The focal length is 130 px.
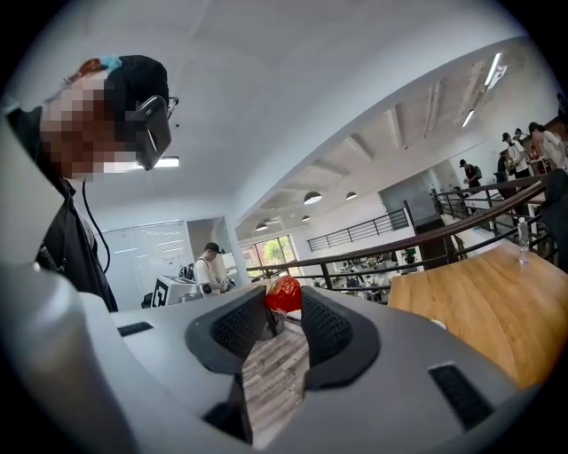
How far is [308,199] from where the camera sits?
9.404 ft

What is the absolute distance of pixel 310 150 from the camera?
3.679 ft

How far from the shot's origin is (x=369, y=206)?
16.422 ft

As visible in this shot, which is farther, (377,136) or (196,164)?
(377,136)

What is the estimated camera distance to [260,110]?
1517mm

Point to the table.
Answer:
[479,301]

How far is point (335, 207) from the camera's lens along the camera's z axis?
6.038 meters

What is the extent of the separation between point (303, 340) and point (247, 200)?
2066mm

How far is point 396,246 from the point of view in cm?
88.7

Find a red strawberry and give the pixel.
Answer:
(285,292)

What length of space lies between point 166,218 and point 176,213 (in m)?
0.194

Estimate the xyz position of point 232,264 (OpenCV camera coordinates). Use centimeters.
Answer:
(-104.3, 71.5, 247.4)

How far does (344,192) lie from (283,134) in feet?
15.881

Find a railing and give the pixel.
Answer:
(400, 248)

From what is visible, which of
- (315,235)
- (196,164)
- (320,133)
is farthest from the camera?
(315,235)

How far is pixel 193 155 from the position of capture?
77.94 inches

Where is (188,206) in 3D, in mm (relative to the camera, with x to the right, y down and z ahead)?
(-1778, -401, 2146)

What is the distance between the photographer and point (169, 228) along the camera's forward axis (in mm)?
1872

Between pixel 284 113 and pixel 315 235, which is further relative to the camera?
pixel 315 235

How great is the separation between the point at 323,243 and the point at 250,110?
642.9cm
